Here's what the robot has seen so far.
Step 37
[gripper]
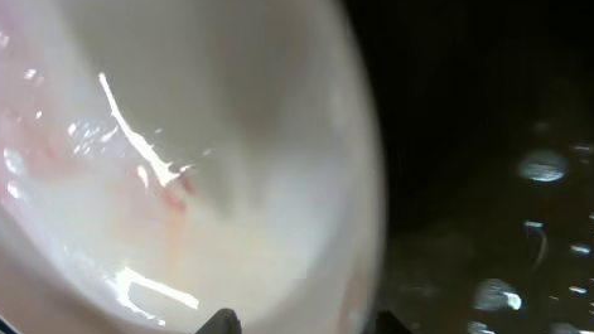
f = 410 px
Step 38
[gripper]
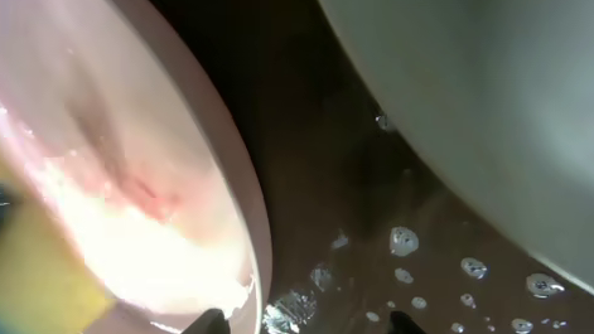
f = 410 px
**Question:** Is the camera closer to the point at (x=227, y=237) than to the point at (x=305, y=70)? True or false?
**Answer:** False

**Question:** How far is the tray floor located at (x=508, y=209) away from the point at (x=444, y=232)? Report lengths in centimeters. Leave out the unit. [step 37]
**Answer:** 1.5

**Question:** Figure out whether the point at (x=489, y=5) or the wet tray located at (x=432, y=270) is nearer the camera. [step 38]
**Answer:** point at (x=489, y=5)

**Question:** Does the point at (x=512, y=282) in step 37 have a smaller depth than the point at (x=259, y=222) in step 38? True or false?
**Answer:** True

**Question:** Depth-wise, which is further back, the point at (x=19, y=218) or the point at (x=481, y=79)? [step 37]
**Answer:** point at (x=19, y=218)

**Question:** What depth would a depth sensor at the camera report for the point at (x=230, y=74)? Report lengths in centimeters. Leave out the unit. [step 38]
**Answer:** 11.1

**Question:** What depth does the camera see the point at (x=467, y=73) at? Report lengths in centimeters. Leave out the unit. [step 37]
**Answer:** 8.2

